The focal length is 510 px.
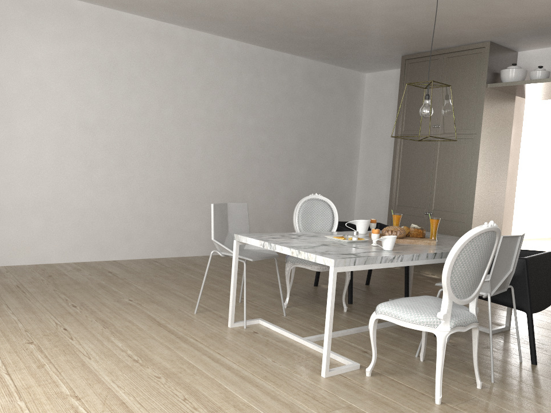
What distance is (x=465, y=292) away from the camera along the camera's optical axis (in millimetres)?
2364

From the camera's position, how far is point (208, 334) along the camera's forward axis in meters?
3.00

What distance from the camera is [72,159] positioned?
463 centimetres

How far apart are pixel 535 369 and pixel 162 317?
2201 millimetres

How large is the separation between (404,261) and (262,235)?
88 cm

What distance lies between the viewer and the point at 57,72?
448 centimetres

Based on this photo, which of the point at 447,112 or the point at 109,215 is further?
the point at 109,215

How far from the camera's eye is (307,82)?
6244mm

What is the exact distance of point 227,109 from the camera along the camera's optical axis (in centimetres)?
559

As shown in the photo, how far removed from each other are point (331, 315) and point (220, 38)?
387 centimetres

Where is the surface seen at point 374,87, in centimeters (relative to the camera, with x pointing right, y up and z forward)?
(131, 158, 674)

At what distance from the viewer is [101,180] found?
481 cm

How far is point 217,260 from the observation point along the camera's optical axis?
537cm

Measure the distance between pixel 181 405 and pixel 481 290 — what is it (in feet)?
5.38

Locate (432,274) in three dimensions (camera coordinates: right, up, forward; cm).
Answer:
(166, -72, 543)

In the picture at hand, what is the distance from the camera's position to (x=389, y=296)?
4.29 m

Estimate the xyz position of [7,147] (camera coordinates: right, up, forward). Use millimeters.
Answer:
(-2275, 502, 4292)

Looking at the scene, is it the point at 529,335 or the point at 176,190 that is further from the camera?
the point at 176,190

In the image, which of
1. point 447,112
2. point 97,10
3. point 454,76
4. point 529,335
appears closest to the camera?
point 529,335

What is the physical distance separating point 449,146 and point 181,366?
152 inches

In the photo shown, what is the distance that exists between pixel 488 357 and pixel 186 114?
3.66m

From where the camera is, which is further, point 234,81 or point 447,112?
point 234,81

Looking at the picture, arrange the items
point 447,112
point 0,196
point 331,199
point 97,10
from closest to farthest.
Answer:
point 447,112, point 0,196, point 97,10, point 331,199
